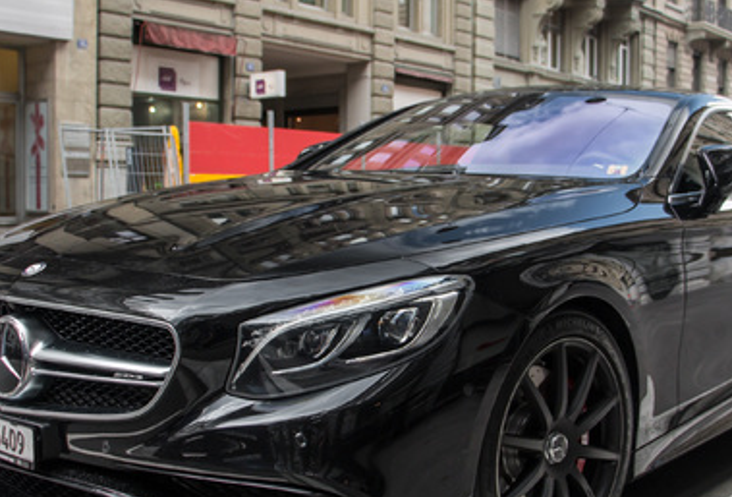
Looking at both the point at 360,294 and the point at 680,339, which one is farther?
the point at 680,339

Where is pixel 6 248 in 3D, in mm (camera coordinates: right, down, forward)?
(-1090, 1, 3087)

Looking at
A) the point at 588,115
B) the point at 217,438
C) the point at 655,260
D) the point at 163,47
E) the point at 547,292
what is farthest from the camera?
the point at 163,47

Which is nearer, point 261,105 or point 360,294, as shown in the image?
point 360,294

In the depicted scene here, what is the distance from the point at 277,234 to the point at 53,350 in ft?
2.08

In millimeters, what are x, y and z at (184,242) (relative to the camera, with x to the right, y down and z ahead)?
(-482, -15, 2688)

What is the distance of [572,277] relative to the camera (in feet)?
8.85

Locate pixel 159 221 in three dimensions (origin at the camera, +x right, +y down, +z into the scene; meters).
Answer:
(-0.61, -0.08, 2.99)

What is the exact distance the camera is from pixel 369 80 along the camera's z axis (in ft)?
77.3

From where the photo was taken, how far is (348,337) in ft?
7.35

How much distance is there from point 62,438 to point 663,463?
1.89 metres

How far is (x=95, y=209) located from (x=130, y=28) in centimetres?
1608

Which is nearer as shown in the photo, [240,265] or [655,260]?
[240,265]

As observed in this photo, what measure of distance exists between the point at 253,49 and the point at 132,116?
10.6ft

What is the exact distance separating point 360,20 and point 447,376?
71.3ft

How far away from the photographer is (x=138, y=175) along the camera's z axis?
17.6 metres

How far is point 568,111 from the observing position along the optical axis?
12.5 feet

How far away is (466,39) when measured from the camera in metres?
26.4

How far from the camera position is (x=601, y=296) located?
281 cm

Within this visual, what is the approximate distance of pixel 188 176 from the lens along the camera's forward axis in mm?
15549

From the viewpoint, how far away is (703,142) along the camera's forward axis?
3717 mm

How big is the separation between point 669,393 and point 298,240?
4.50 feet

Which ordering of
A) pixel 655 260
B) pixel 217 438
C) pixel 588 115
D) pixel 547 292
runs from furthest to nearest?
pixel 588 115 > pixel 655 260 > pixel 547 292 > pixel 217 438
